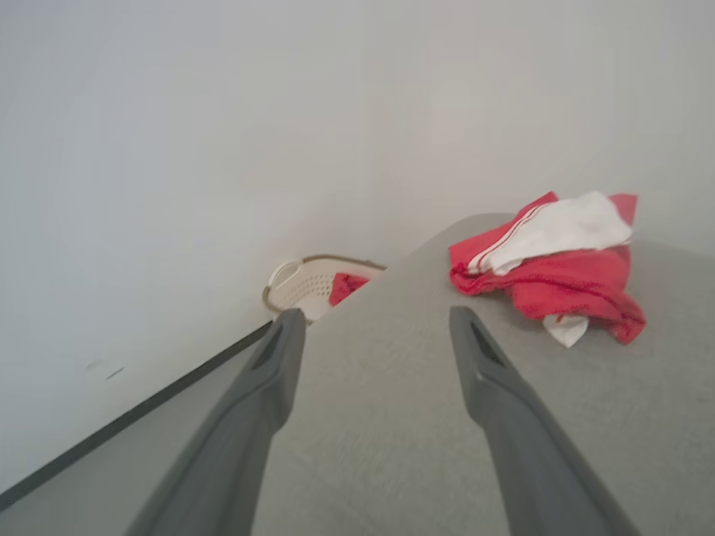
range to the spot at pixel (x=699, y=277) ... 36 centimetres.
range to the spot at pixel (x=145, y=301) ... 66 centimetres.
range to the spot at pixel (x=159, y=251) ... 65 centimetres.
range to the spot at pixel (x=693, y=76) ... 51 centimetres.
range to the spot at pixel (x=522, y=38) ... 64 centimetres.
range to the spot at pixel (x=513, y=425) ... 7 centimetres.
